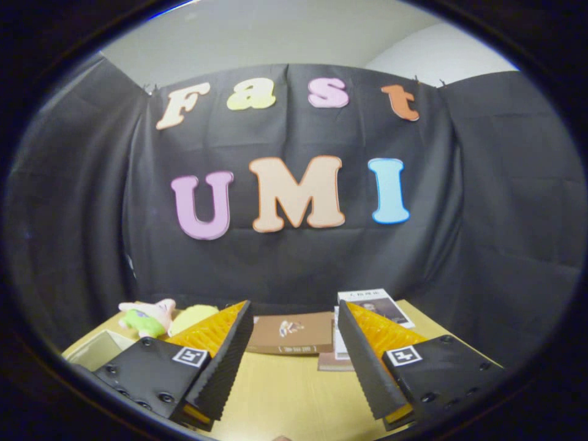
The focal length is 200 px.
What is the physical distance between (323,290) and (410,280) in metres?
0.414

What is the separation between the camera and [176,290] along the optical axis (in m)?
0.787

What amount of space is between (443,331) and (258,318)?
1.923ft

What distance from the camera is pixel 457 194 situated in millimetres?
750

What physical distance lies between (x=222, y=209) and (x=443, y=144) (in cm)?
110.7

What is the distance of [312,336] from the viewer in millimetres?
412

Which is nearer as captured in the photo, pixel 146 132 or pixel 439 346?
pixel 439 346

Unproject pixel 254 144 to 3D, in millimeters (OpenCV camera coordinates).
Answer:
(-165, -361, 765)

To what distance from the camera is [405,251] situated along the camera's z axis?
770mm

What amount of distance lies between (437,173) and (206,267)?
115.5 centimetres

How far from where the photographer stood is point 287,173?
0.771m

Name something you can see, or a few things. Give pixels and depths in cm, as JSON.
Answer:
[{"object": "flat brown book", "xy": [291, 334], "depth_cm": 43.4}, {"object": "pink-and-green plush toy", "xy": [147, 317], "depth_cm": 42.0}, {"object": "white booklet", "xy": [373, 303], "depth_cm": 49.5}]

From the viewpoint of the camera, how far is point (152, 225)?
2.534 feet

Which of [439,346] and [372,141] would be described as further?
[372,141]

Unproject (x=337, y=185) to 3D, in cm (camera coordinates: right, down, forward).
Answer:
(17.4, -16.3, 78.0)

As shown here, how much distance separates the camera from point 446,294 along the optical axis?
77.4 centimetres

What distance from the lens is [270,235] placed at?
783 mm
